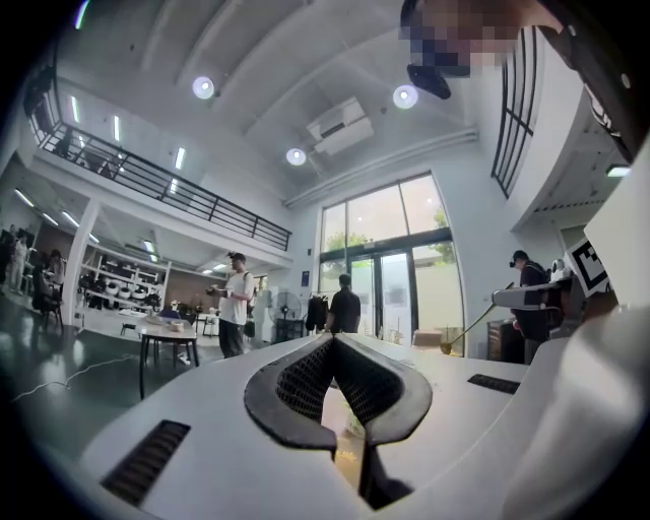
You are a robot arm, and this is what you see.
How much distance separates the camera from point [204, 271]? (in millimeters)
About 5524 millimeters.
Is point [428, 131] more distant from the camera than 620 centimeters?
No.
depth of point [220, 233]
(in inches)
About 119.9 inches.
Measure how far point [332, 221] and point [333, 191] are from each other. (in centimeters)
About 95.8 centimeters.
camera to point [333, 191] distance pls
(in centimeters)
About 452.7 centimeters.
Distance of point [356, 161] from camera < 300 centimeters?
No.
